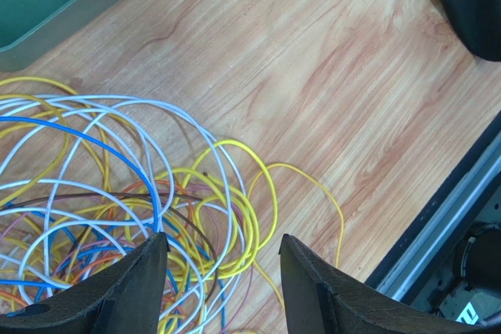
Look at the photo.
- Which side of the frame must the green bin at (8, 27) be shifted toward so it is in line with the gripper?
- right
- If the green bin at (8, 27) stays put, which way does the black cloth at (486, 17) go to reach it, right or left?
- left
- The green bin at (8, 27) stays put; to reach it, must the black cloth at (486, 17) move farther from the camera or closer to it?
- closer
